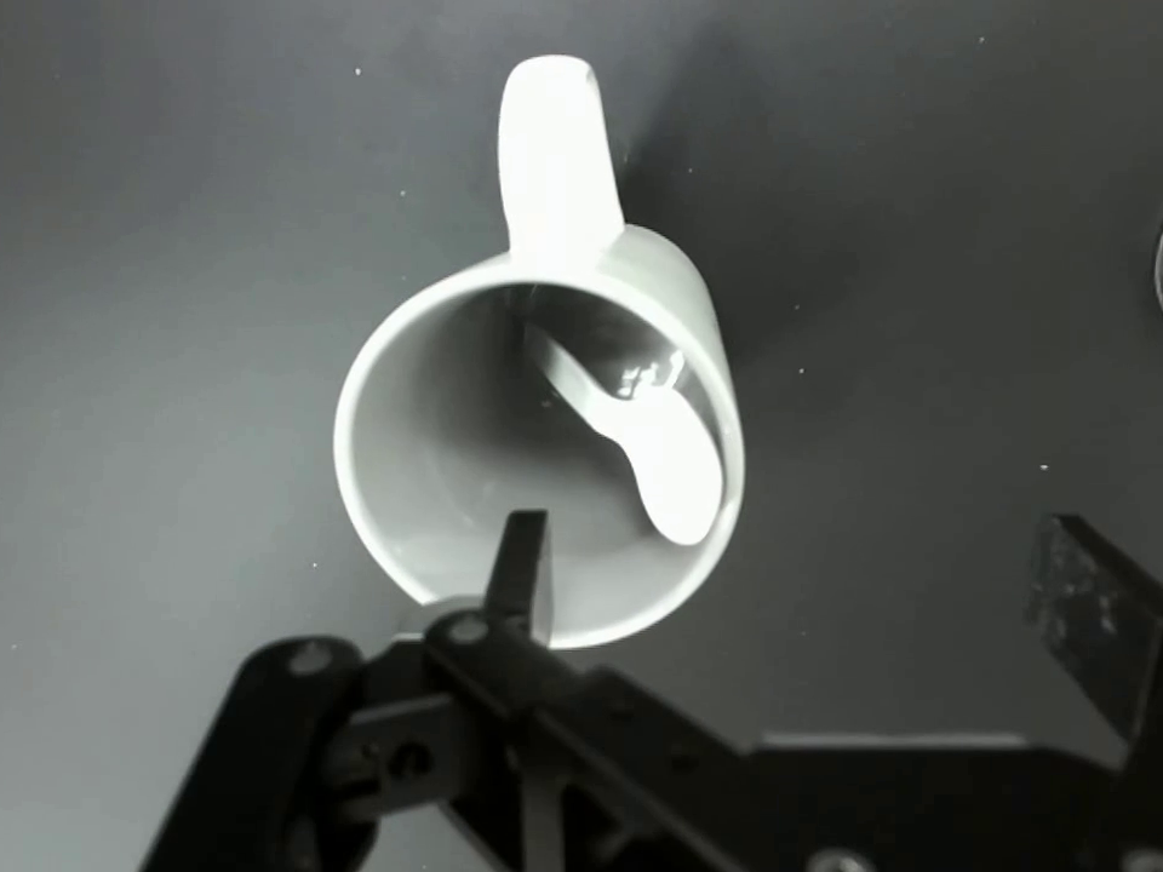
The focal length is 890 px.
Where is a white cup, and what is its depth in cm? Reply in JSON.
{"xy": [454, 455], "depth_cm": 23.4}
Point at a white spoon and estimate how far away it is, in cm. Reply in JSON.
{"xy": [648, 422], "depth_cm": 19.8}
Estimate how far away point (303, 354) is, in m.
0.32
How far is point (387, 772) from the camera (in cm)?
11.3
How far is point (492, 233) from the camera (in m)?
0.29
